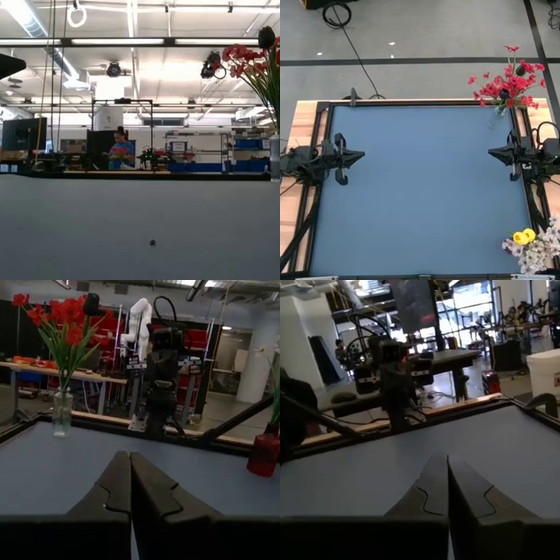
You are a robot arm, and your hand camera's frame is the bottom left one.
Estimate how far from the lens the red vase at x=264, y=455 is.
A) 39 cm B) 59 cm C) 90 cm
B)
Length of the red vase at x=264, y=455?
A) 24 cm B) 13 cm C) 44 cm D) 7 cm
B)
